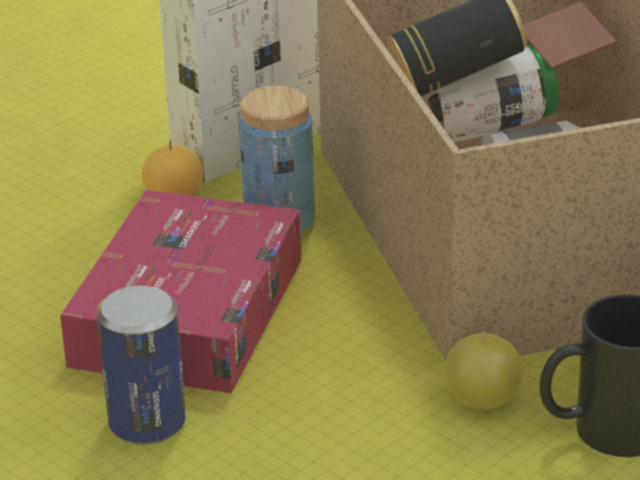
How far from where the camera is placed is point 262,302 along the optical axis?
174.5 centimetres

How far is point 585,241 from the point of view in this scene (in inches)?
66.06

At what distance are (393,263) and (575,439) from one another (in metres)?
0.291

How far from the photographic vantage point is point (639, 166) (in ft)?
5.421

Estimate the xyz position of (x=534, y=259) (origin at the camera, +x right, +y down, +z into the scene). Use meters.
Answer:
(0.185, 0.017, 1.672)

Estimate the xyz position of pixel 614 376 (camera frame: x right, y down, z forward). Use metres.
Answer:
(0.237, 0.110, 1.563)

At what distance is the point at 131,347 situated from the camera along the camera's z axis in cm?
157.3

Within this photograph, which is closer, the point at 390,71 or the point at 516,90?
the point at 390,71

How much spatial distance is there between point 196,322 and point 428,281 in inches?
8.35

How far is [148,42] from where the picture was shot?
225.4cm

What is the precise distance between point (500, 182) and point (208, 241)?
307 millimetres

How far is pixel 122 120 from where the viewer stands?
210.1cm

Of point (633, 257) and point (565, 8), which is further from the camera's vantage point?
point (565, 8)

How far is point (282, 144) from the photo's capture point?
1.833 metres

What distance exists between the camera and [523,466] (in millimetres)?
1597

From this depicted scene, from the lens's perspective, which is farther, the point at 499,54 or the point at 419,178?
the point at 499,54

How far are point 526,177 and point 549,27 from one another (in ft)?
1.191

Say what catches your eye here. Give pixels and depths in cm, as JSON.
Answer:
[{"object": "box", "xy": [205, 275], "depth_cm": 174.0}, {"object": "mug", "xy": [604, 377], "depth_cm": 156.8}]
